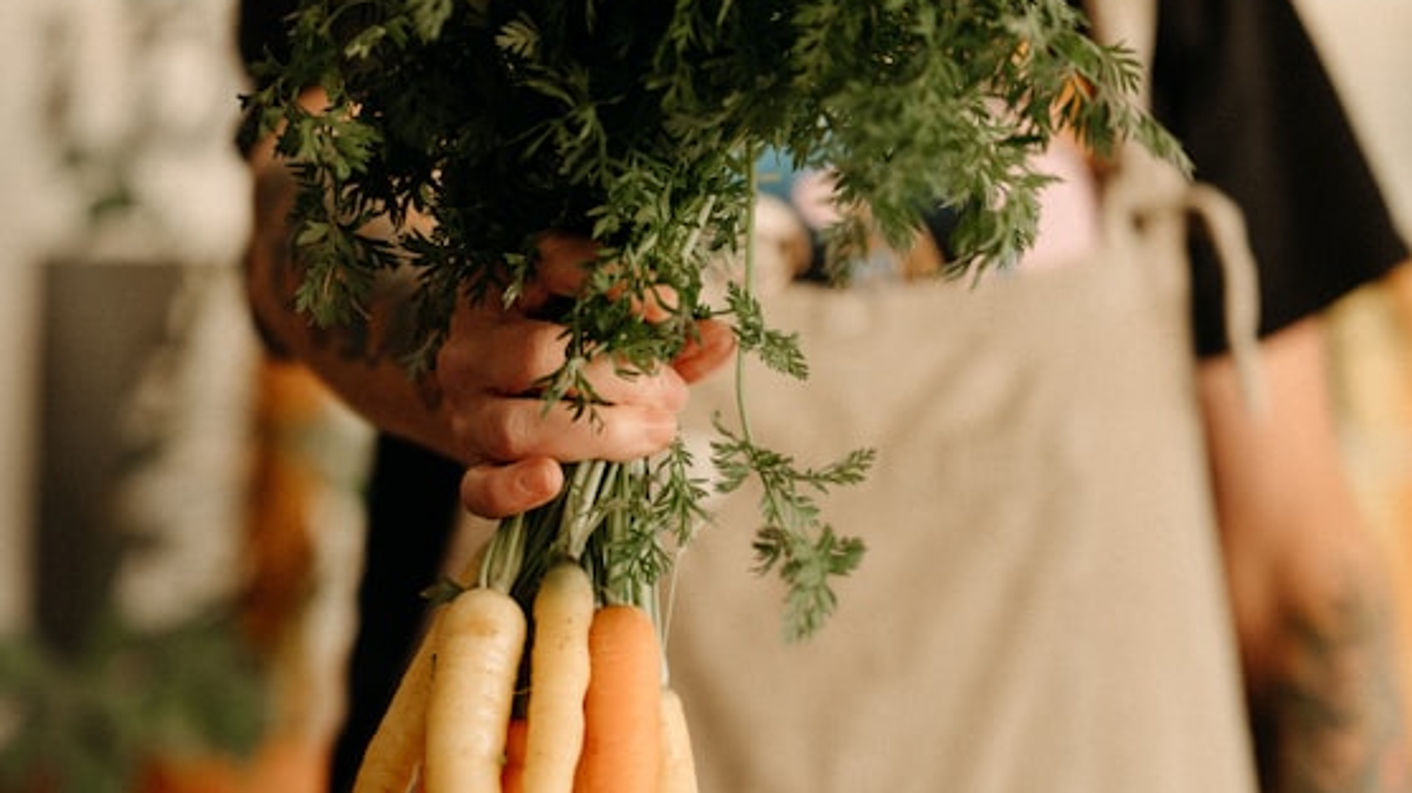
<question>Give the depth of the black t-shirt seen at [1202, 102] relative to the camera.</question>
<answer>around 45.8 in</answer>
